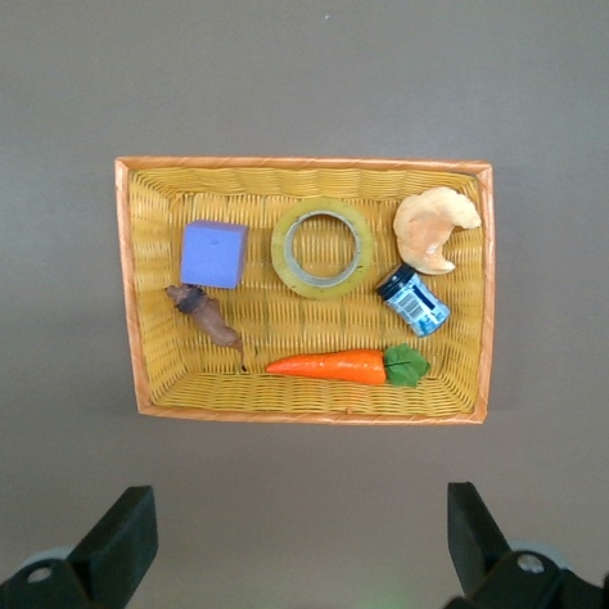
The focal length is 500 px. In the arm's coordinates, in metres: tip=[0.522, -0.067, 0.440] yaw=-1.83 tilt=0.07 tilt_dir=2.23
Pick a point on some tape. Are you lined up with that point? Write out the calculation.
Tape: at (320, 288)
Spot straight below the gripper: (338, 298)
Error right in the image ~ -0.017 m
Error up in the image ~ 0.018 m
Image right, in the arm's axes = (cos(yaw), sin(yaw)) = (cos(-1.83), sin(-1.83)) = (-0.256, -0.967)
Image up, in the arm's axes = (-sin(yaw), cos(yaw)) = (0.967, -0.256)
Move = error right * image right + error up * image up = -0.017 * (-0.256, -0.967) + 0.018 * (0.967, -0.256) = (0.022, 0.012) m
New position = tip + move = (0.522, -0.067) + (0.022, 0.012) = (0.544, -0.055) m
Distance to move = sqrt(0.022**2 + 0.012**2) = 0.025 m
Lined up (within 0.02 m)? 0.025 >= 0.02, so no
